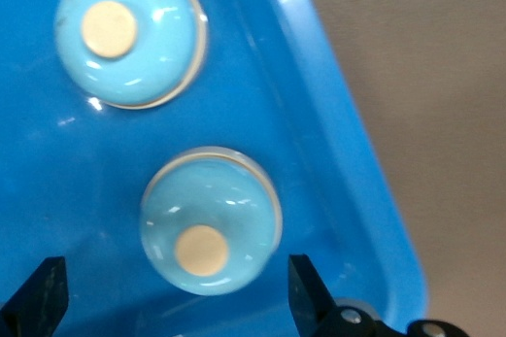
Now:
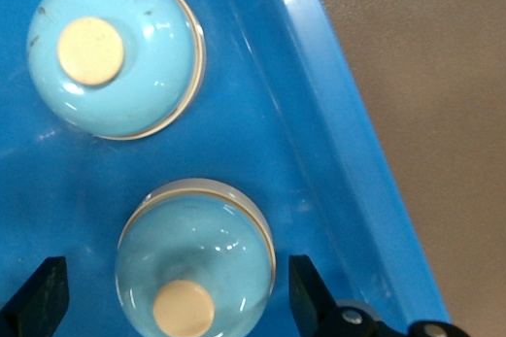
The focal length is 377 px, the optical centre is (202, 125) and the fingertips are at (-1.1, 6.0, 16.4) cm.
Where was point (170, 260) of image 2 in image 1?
[189, 210]
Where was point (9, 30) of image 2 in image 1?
[35, 17]
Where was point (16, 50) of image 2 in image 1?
[42, 33]
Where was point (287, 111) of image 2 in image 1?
[283, 91]
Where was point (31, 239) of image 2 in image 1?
[55, 217]
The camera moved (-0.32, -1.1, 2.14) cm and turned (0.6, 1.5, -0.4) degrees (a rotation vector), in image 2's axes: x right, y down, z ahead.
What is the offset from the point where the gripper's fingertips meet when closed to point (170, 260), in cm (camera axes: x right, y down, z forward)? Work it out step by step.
Match in image 1: (189, 210)
Lens distortion: small
With the camera's turn undone = (189, 210) rotated by (-0.6, -1.5, 0.4) degrees = (178, 214)
Disparity in y = 214 - 260 = -46 px
Pixels from centre = 214 - 125 = 89 px
Depth = (focal length · move down - pixels from centre · move ahead) / disparity = (377 · (-1.1) - 89 · 2.14) / (-46) = (-414.7 - 190.46) / (-46) = -605.16 / (-46) = 13.2 cm
Right of the camera = (x - centre x) · depth / focal length = (170 - 202) · 13.2 / 377 = -1.1 cm
Down from the camera = (y - centre y) · depth / focal length = (260 - 125) · 13.2 / 377 = 4.7 cm
Offset = (right, down, depth) - fingertips = (-1.1, 4.7, 13.2) - (-1.1, 6.0, 16.4) = (0.0, -1.3, -3.2) cm
Is that point where the fingertips would close? maybe
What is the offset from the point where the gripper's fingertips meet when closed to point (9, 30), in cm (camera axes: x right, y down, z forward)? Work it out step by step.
Match in image 1: (35, 17)
Lens distortion: small, but the point shifts too little to triangulate reliably
Depth by eye ≈ 15.8 cm
Right of the camera = (x - centre x) · depth / focal length = (9 - 202) · 15.8 / 377 = -8.1 cm
Down from the camera = (y - centre y) · depth / focal length = (30 - 125) · 15.8 / 377 = -4.0 cm
Offset = (right, down, depth) - fingertips = (-8.1, -4.0, 15.8) - (-1.1, 6.0, 16.4) = (-7.0, -10.0, -0.6) cm
Is that point where the fingertips would close? no
